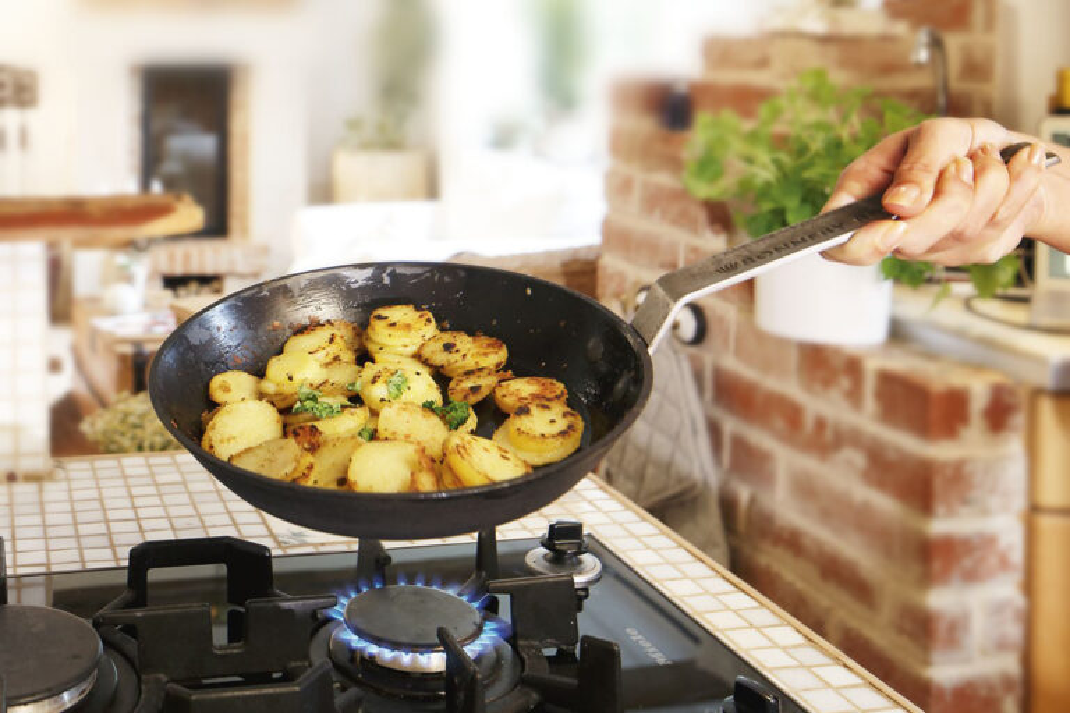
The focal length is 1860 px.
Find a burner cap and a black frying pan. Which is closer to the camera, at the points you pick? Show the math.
Burner cap: at (411, 617), depth ≈ 100.2 cm
Black frying pan: at (463, 307), depth ≈ 114.6 cm
Depths: 100.2 < 114.6
Closer: burner cap
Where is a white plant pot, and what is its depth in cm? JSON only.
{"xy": [824, 302], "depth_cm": 174.2}
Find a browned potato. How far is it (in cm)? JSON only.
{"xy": [481, 460], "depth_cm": 95.4}
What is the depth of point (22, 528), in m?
1.200
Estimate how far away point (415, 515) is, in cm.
89.9
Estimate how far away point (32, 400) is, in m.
1.929
